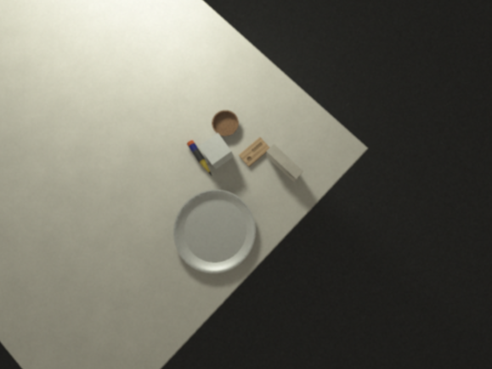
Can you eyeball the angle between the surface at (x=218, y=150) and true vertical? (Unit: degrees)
Approx. 90°.
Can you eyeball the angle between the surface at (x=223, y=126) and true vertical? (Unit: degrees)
Approx. 90°.
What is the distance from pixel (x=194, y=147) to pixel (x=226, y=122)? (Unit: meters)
Approx. 0.10 meters.
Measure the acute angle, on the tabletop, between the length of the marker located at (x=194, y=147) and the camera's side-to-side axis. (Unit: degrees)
Approx. 57°.
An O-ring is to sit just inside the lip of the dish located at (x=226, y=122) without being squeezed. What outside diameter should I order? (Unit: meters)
Approx. 0.06 meters.
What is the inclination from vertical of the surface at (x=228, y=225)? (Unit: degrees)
Approx. 90°.
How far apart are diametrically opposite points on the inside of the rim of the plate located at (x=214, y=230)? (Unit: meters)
Approx. 0.18 meters.
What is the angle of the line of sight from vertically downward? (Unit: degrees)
Approx. 9°.
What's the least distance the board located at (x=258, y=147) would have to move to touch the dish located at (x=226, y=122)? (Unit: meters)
Approx. 0.05 meters.
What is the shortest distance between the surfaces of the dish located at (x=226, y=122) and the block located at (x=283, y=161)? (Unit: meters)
Approx. 0.09 meters.
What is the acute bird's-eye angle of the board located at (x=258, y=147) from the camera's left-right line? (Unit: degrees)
Approx. 41°.
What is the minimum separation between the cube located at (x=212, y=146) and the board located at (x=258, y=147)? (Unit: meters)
Approx. 0.01 meters.
